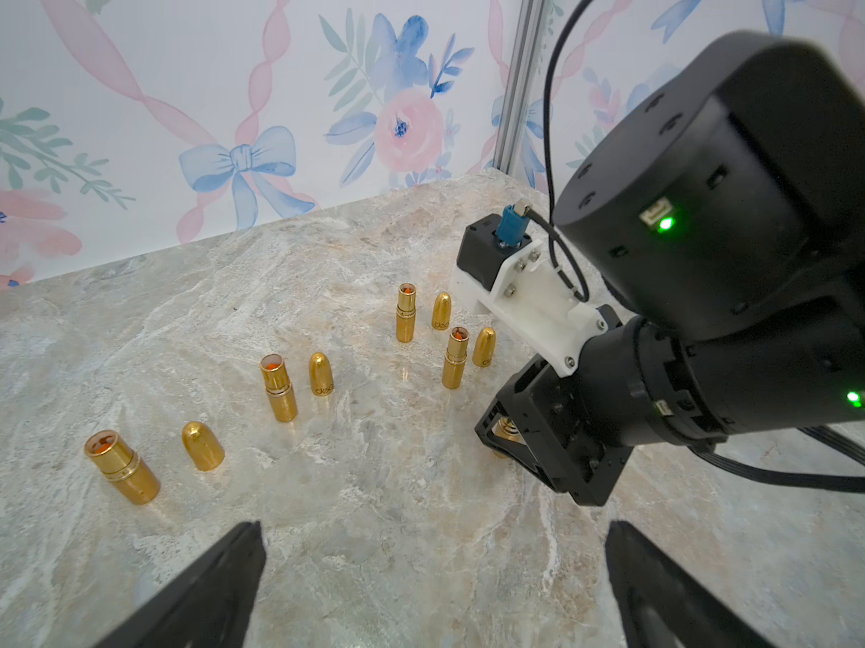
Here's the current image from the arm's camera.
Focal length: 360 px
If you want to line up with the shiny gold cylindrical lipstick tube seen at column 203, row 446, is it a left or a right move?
left
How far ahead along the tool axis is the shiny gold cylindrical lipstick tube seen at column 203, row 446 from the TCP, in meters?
0.130 meters
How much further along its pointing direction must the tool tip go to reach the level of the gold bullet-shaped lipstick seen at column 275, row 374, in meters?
0.163 meters
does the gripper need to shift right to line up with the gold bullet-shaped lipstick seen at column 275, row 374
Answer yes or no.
no
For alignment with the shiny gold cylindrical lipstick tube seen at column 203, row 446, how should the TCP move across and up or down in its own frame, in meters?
left: 0.163 meters / down: 0.097 meters
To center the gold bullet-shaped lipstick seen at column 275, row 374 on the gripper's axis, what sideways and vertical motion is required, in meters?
left: 0.118 meters / down: 0.062 meters
